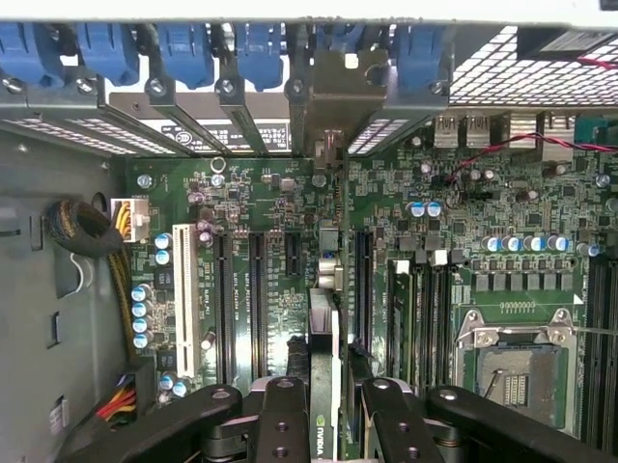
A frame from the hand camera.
**Question:** Compared with the green motherboard at (464, 241), is the thin dark green gpu at (322, 367) farther from the camera?
**Answer:** No

**Question:** Where along the depth axis is the empty processor socket at (518, 371), counting from the camera?
**Answer:** About 23.0 centimeters

**Question:** which is deeper the point at (521, 82) or the point at (409, 438)
**Answer:** The point at (521, 82)

**Question:** Give me the range from the camera to the point at (204, 336).
**Answer:** About 22.1 centimeters

**Question:** How far away from the viewer does the point at (206, 239) sit?
**Answer:** About 20.9 centimeters

**Question:** Estimate depth: the point at (573, 201).
**Answer:** About 22.5 centimeters

